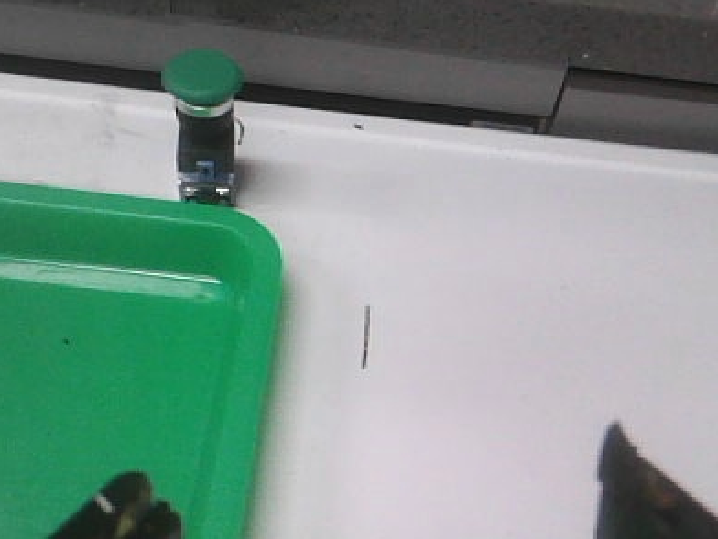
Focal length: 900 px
> Does the green button measure wider than 5 centimetres across? Return a boolean.
False
> Give me the depth of the green button. Round it. Don't use digits.
Forty-four centimetres
